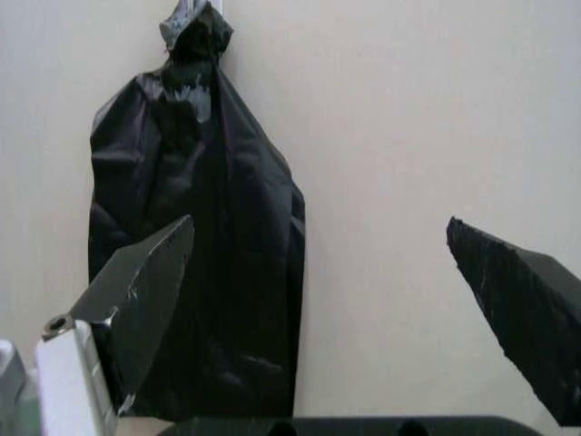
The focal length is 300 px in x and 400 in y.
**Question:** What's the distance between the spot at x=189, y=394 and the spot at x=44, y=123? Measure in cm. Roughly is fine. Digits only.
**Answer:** 36

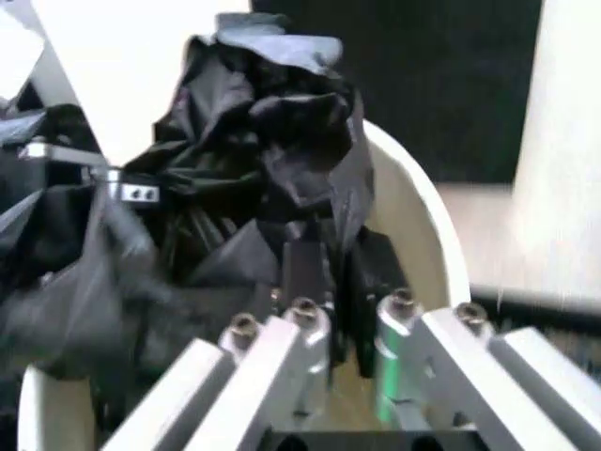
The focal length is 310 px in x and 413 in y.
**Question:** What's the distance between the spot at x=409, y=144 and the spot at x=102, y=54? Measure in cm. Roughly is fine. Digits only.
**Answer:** 52

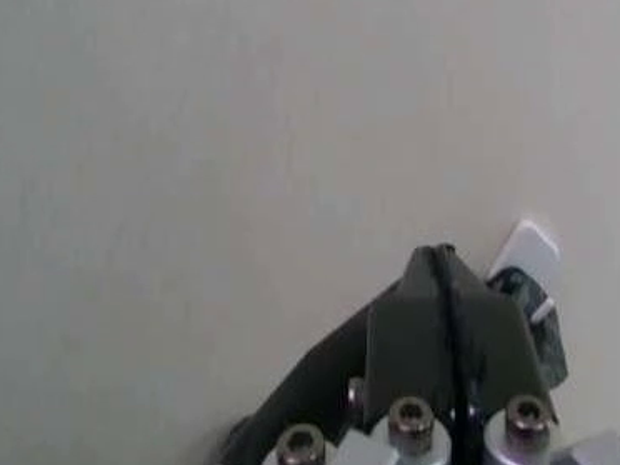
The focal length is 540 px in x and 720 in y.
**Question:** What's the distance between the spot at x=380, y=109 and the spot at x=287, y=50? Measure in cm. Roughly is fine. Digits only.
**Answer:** 6

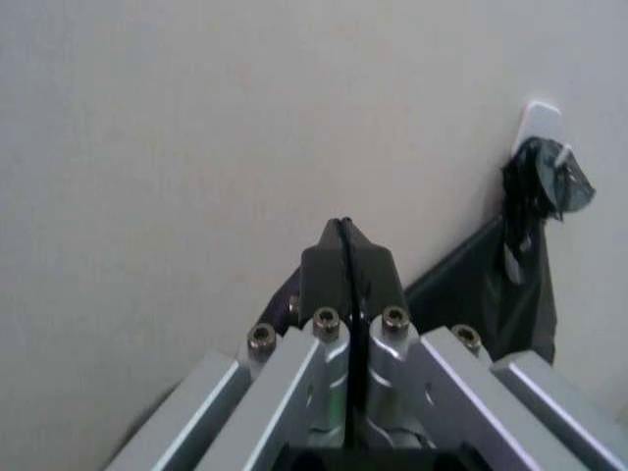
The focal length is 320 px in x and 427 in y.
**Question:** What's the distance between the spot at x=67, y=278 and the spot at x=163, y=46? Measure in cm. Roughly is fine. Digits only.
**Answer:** 15

